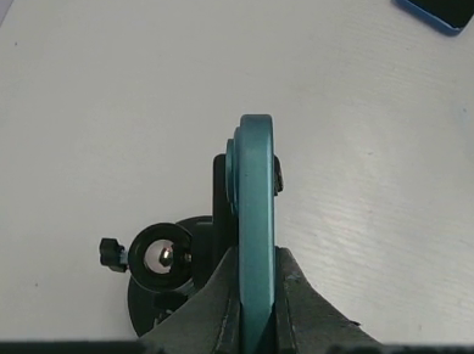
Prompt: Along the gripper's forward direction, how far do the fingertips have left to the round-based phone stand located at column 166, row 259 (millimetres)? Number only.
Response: 18

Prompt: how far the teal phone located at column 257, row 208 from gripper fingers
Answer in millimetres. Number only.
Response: 45

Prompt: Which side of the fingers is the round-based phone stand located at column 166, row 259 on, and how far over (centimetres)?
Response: left by 3.7

